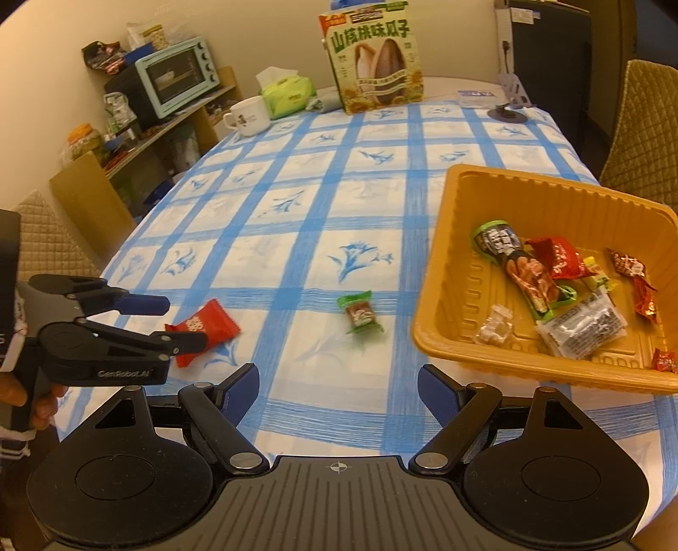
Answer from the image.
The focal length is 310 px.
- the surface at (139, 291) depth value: 37.8 centimetres.
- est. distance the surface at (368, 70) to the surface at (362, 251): 48.5 centimetres.
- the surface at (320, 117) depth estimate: 65.3 centimetres.
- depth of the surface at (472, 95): 54.1 centimetres.
